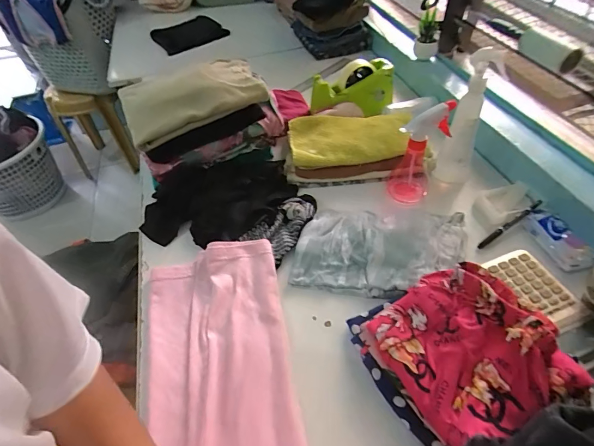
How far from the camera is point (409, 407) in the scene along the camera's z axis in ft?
1.370

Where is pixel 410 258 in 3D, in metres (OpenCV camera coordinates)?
(0.173, 0.055, 0.548)

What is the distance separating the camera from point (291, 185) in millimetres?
707

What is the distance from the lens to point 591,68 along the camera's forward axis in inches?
24.82

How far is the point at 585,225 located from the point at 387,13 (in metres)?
0.794

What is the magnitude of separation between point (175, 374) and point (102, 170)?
5.359 ft

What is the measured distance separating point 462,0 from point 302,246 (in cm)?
79.7

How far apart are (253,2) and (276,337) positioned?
1.345m

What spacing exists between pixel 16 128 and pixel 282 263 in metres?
1.499

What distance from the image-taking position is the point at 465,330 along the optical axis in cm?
41.7

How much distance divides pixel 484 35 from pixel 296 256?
0.734 metres

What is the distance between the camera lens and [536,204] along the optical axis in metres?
0.602

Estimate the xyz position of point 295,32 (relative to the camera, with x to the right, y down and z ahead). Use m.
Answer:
(-0.004, -0.613, 1.154)

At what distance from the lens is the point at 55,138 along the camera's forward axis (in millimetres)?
1865

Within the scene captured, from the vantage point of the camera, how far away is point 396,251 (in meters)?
0.553

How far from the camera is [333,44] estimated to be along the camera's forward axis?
1.049m

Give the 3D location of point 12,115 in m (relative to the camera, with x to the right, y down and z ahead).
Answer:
(-1.163, -0.440, 1.465)

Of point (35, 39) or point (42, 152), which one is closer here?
point (35, 39)

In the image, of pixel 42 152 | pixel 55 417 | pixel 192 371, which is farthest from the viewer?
pixel 42 152

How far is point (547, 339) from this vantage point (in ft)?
1.207

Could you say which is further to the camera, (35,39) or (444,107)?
(35,39)

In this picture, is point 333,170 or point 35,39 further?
point 35,39

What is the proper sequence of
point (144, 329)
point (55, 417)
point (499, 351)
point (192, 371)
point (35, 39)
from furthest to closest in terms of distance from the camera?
point (35, 39) > point (144, 329) > point (192, 371) > point (499, 351) > point (55, 417)
